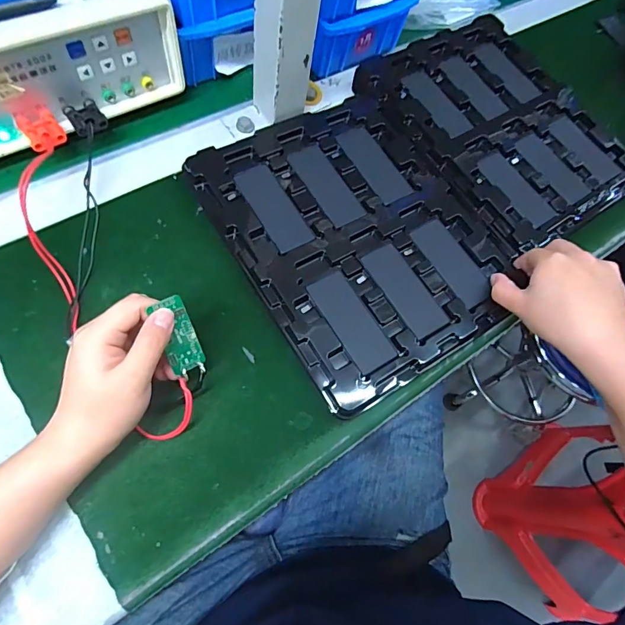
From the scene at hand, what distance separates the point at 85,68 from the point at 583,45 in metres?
0.621

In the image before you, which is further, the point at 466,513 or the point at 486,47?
the point at 466,513

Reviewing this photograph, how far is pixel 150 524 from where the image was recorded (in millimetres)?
290

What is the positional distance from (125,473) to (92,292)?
0.491 feet

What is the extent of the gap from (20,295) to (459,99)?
1.569 feet

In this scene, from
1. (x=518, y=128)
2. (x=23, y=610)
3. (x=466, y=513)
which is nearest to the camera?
(x=23, y=610)

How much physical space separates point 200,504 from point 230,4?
438mm

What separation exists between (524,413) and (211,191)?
104.8 cm

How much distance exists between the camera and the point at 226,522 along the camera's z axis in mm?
298

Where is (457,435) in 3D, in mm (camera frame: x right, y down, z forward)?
(415, 353, 1172)

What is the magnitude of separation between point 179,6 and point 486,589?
1306 millimetres

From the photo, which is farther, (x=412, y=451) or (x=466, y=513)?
(x=466, y=513)

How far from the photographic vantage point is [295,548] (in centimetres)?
47.7

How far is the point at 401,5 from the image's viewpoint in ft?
1.490

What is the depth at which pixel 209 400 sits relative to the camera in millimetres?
328

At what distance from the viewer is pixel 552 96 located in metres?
0.480

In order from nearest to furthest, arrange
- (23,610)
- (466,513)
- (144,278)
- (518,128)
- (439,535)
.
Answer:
(23,610)
(144,278)
(518,128)
(439,535)
(466,513)

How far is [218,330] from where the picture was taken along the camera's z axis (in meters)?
0.350

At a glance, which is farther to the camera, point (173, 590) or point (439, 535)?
point (439, 535)

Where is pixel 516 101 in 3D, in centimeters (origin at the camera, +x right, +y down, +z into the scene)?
(23.1, -23.9, 47.2)

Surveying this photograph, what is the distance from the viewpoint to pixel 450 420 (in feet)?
3.871

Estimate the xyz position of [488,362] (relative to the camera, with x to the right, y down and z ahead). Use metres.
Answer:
(0.493, 0.142, 1.148)

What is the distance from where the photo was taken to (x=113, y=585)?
27.3 cm
